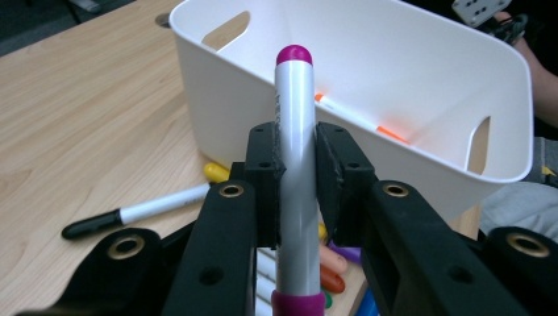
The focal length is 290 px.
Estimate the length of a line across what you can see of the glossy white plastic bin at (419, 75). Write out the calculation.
True size ~ 23.9 cm
Opposite edges: (178, 50), (531, 137)
Size in pixels = sqrt((531 - 178)**2 + (137 - 50)**2) = 364 px
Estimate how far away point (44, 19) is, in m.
1.503
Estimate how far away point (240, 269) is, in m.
0.053
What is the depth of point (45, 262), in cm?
23.3
